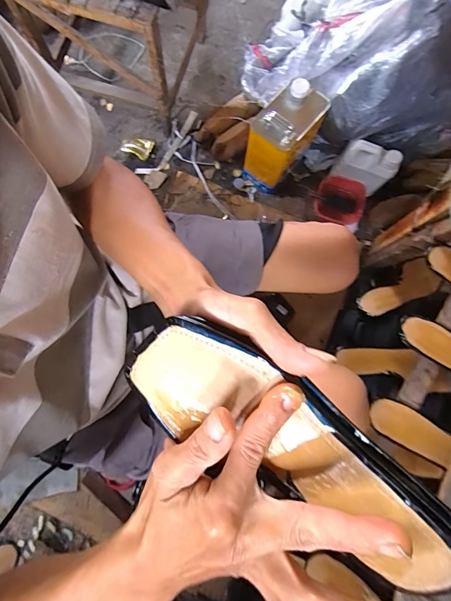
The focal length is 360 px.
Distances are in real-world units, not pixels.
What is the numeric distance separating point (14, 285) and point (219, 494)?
192 mm

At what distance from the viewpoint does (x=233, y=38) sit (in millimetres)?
1060

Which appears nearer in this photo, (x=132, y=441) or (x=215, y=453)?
(x=215, y=453)

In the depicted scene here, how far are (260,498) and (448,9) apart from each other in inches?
38.21

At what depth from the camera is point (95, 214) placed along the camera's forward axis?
14.05 inches

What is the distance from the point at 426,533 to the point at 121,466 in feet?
1.17

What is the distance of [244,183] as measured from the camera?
98.6 centimetres

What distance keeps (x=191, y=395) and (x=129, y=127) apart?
979 millimetres

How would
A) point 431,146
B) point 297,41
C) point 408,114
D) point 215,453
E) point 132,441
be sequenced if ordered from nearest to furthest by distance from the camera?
point 215,453
point 132,441
point 408,114
point 297,41
point 431,146

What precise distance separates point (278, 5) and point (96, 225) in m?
1.19

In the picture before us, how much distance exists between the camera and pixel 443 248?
2.092 feet

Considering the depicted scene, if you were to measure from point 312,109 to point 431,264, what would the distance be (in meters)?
0.43

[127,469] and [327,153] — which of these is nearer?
[127,469]

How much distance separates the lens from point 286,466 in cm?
25.3

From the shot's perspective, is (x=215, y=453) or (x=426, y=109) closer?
(x=215, y=453)

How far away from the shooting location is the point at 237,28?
106.7 cm

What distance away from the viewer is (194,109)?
1.01m

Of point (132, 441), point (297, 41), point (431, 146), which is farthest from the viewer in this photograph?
point (431, 146)

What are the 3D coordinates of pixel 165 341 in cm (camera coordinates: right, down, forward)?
(-4.3, 2.7, 25.5)

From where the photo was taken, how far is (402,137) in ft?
2.94

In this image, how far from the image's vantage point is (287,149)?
76.2 centimetres

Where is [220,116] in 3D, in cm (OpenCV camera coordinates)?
(-1.7, -51.7, 94.5)

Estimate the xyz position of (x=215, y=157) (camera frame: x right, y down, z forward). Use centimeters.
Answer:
(-3.2, -41.6, 98.6)
